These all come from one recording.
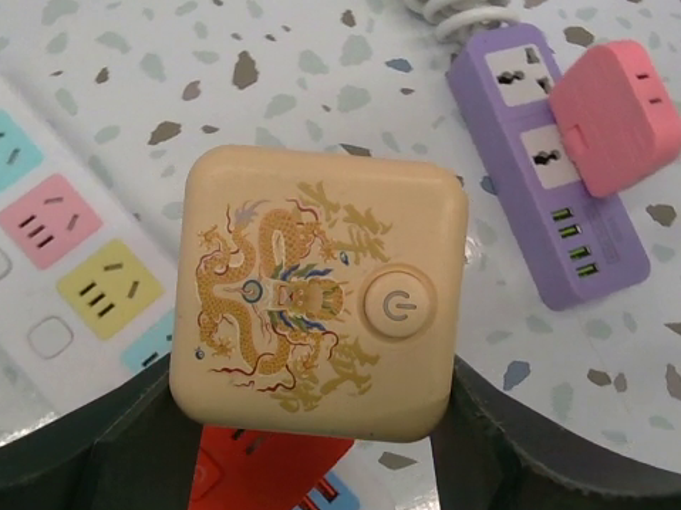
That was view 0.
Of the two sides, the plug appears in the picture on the left.
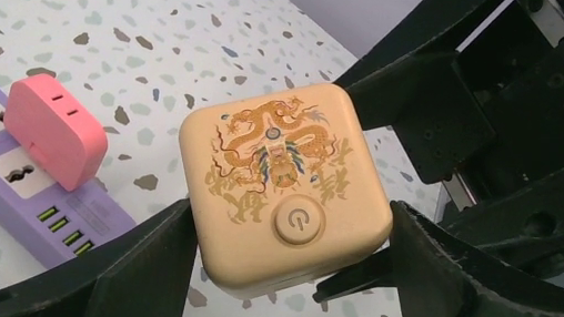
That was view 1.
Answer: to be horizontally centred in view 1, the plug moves right.
